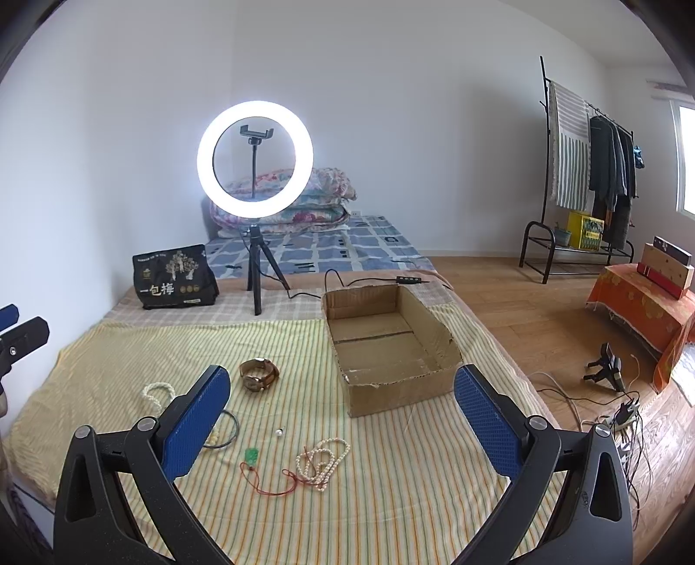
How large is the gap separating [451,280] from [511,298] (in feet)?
1.256

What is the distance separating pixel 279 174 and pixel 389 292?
38.41 inches

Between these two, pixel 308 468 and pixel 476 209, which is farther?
pixel 476 209

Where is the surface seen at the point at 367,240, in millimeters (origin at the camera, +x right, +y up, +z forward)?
(113, 221, 1191)

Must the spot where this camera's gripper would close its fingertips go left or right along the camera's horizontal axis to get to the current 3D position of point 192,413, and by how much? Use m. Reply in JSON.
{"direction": "left", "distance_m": 0.050}

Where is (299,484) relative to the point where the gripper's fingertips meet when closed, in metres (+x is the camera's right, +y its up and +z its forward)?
(-0.048, -0.177, 0.104)

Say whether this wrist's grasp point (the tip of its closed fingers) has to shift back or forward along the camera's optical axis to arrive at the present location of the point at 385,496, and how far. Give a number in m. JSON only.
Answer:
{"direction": "forward", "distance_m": 0.089}

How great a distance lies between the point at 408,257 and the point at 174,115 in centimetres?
116.4

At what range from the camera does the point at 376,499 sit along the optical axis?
21.6cm

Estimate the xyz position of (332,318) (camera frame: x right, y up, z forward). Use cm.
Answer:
(-1.9, -5.9, 53.5)

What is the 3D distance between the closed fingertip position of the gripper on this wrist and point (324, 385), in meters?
0.271

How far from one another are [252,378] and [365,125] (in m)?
1.688

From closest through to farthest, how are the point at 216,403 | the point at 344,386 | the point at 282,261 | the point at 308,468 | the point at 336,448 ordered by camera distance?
the point at 216,403 → the point at 308,468 → the point at 336,448 → the point at 344,386 → the point at 282,261

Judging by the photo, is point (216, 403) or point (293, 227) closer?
point (216, 403)

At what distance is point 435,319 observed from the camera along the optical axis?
1.377 feet

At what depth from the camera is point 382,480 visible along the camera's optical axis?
0.237m

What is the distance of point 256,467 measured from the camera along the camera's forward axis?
9.87 inches

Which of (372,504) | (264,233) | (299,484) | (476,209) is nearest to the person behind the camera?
(372,504)

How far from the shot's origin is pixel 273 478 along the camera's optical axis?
239mm

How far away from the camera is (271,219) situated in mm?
1273

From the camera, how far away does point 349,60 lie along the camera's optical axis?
1.292 meters

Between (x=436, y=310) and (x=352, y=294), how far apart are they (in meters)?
0.190

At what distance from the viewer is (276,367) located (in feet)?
1.285

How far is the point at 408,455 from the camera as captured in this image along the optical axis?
263 mm

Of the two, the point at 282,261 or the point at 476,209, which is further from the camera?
the point at 476,209

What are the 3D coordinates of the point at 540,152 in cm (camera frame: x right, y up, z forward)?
(162.1, 111.8, 151.9)

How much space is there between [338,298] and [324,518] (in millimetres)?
395
